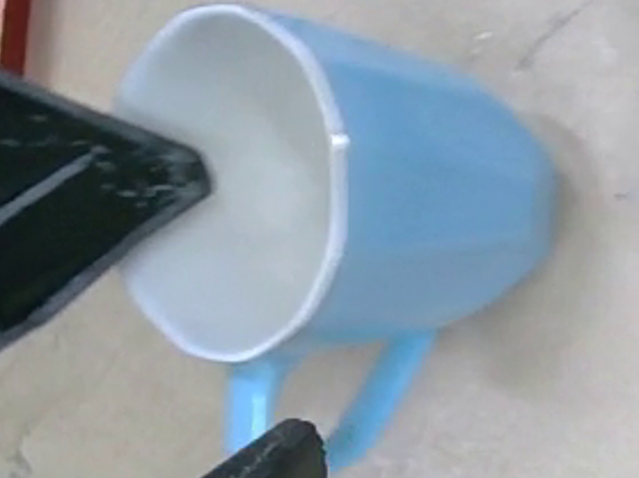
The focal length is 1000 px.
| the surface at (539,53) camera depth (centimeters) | 32 |
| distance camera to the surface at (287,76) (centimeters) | 25 |
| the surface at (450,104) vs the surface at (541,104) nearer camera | surface at (450,104) |
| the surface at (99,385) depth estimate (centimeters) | 40 |
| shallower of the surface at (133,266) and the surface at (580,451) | surface at (133,266) |
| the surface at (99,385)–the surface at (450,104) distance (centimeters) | 21 |
